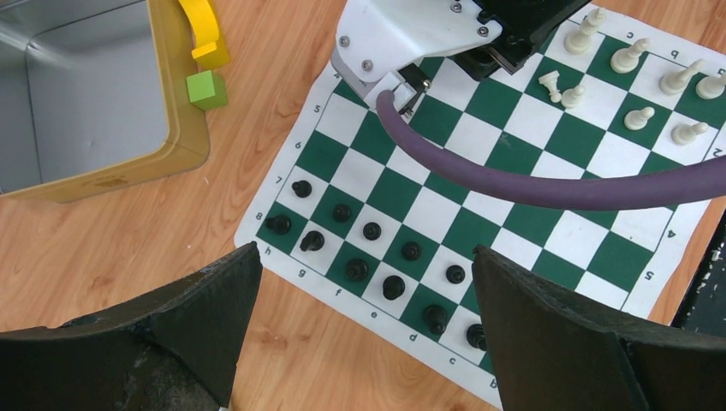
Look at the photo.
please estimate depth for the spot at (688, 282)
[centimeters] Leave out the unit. 28.7
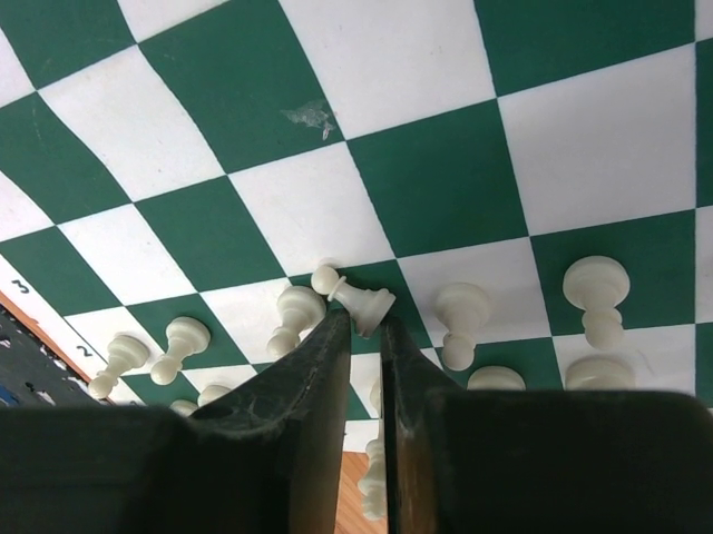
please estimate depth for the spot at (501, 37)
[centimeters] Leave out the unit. 9.3
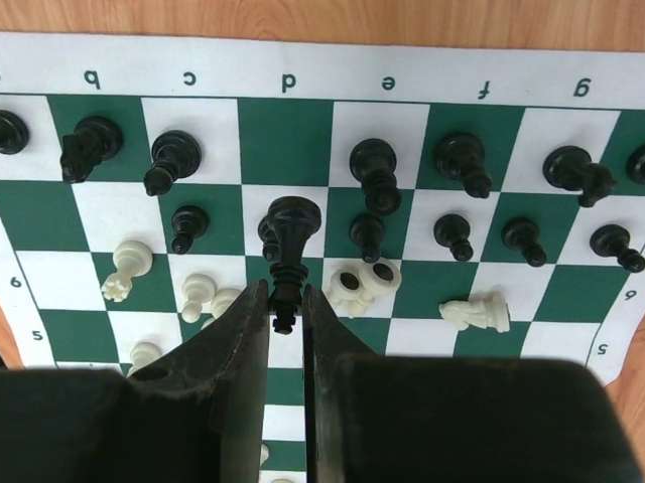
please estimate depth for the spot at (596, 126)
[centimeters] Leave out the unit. 17.4
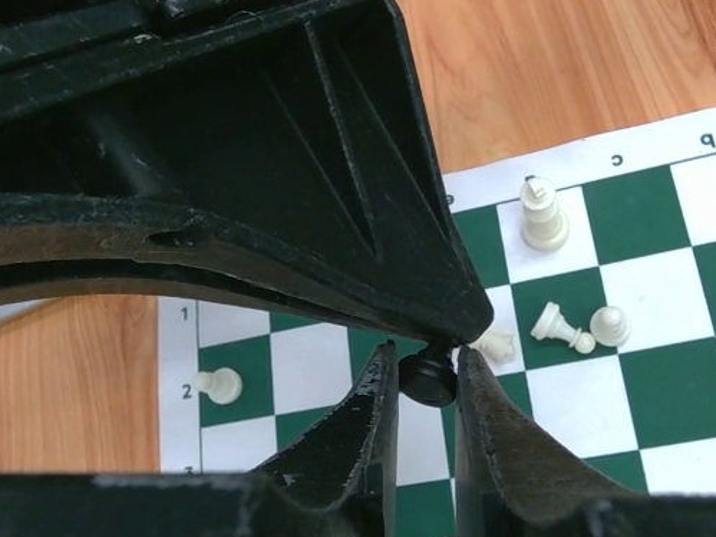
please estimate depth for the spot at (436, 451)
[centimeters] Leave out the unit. 24.6
